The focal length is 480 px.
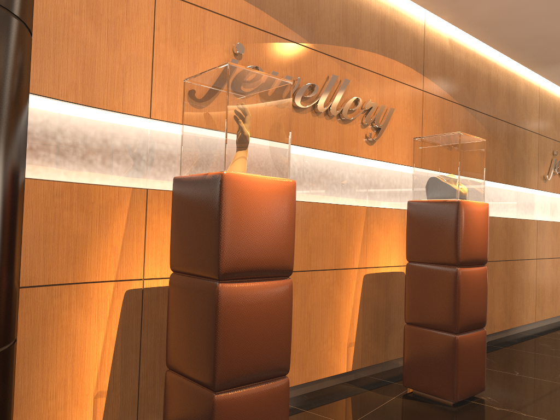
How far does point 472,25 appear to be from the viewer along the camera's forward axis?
4808mm

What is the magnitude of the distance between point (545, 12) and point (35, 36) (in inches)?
170

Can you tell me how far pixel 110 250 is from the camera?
2617 millimetres

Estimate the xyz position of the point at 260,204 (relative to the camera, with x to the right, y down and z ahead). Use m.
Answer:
(-0.09, -0.02, 2.26)

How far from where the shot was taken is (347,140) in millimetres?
3910

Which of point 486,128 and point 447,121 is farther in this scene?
point 486,128

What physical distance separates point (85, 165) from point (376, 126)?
2.46 metres

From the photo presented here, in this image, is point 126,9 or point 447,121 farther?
point 447,121

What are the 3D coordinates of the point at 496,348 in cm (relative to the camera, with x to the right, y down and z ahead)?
(237, 151, 530)

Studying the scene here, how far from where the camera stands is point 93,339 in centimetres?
255

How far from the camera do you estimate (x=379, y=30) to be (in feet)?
13.8

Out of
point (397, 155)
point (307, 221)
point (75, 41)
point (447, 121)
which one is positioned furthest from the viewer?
point (447, 121)

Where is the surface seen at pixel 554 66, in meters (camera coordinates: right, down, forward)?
(3.36, -1.75, 5.92)

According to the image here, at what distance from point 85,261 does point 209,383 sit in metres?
0.94

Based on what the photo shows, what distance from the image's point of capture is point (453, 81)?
5.01 metres

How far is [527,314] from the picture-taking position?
6226 millimetres

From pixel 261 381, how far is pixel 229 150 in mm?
1099

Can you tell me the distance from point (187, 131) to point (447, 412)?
8.59 ft

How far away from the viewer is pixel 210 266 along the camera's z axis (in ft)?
7.12

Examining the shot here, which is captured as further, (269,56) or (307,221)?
(307,221)

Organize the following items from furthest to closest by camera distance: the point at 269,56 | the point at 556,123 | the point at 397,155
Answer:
the point at 556,123
the point at 397,155
the point at 269,56

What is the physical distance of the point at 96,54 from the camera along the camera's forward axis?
2557 mm

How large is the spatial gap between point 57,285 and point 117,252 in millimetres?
348
